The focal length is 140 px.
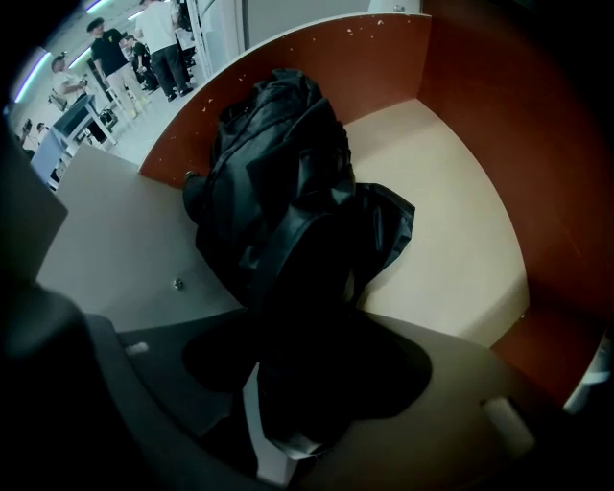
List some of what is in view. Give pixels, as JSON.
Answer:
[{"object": "open drawer", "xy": [451, 222]}, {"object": "black folded umbrella", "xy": [279, 191]}]

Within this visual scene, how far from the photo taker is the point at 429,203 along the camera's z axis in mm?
102

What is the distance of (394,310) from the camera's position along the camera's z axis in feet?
0.344

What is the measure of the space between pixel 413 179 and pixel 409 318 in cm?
12.3

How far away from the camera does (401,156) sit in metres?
0.116

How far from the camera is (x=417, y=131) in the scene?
0.353 ft

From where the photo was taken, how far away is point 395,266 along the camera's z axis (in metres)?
0.123

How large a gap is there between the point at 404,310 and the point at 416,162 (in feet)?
0.442

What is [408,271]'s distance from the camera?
4.14 inches

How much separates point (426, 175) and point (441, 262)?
79 mm

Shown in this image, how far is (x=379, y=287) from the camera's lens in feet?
0.384

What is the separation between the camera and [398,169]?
0.117 meters

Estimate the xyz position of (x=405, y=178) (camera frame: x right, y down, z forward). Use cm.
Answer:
(9.1, -5.7, 11.3)

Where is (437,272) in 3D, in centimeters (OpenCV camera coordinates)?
(10.8, 2.6, 9.5)

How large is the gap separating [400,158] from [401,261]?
3.93 inches
